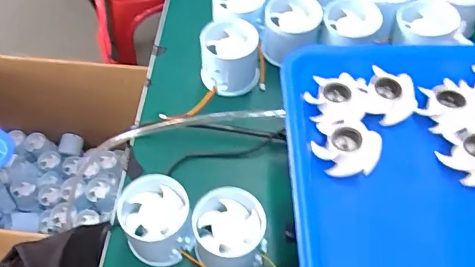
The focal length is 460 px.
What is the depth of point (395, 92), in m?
0.34
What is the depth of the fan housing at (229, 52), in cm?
43.4
